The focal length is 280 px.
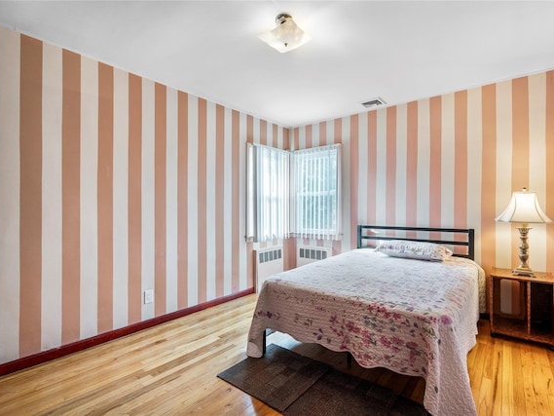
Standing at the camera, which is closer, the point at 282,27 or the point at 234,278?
the point at 282,27

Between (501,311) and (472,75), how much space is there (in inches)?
93.6

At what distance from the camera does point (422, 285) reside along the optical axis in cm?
200

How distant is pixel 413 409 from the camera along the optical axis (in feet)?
5.29

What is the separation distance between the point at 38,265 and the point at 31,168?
744 millimetres

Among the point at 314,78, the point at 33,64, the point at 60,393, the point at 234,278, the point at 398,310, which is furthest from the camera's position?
the point at 234,278

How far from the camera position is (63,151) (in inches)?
94.1

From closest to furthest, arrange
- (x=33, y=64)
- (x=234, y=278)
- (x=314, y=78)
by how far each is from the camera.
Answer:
1. (x=33, y=64)
2. (x=314, y=78)
3. (x=234, y=278)

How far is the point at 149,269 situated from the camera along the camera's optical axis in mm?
2927

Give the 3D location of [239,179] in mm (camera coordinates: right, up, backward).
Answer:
(-492, 372, -3774)

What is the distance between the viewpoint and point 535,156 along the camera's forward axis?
2649mm

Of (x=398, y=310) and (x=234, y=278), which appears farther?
(x=234, y=278)

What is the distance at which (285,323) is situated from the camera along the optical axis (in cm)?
210

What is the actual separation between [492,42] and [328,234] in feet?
8.85

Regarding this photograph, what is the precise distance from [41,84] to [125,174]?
884mm

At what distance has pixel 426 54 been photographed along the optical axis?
7.68ft

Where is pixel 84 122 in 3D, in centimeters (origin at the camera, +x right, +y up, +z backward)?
(-163, 73, -250)

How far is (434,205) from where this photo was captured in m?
3.22

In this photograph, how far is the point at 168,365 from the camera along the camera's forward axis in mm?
2187

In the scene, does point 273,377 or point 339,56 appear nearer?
point 273,377

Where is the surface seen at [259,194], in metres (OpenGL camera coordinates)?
(-0.23, 0.19, -3.94)

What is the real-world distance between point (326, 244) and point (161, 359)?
2.59m

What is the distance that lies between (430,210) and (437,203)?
11 centimetres
